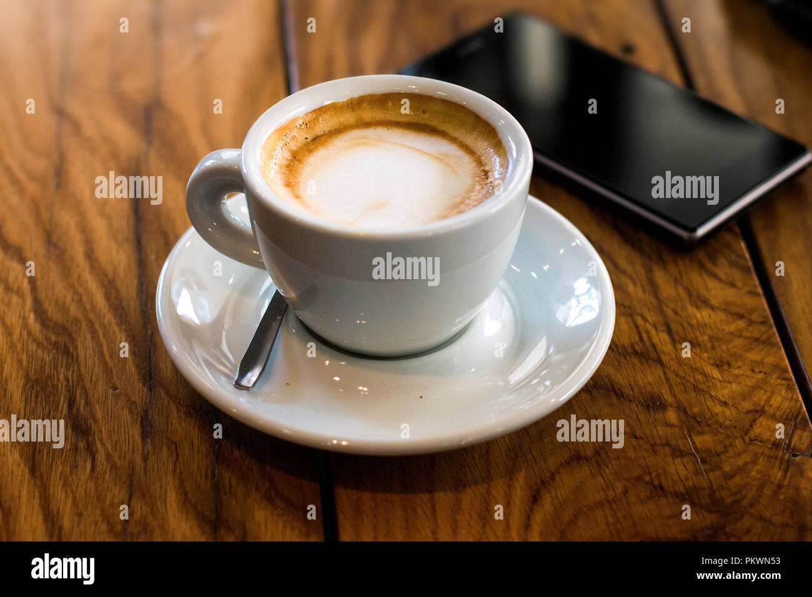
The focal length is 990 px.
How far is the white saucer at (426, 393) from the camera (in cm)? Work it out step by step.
Endpoints: (167, 351), (616, 310)
Actual size ≈ 13.5 cm
Size in the image = √((616 - 167)² + (351 - 310)²) = 451 px
Distance from the camera = focal length × actual size / size in the image = 990 × 13.5 / 451 = 29.6 cm
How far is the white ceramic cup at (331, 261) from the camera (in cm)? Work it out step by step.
Endpoints: (185, 203), (528, 203)
Actual size ≈ 9.8 cm
Size in the image = 528 - 185 = 343 px
Distance from the camera = focal length × actual size / size in the image = 990 × 9.8 / 343 = 28.3 cm
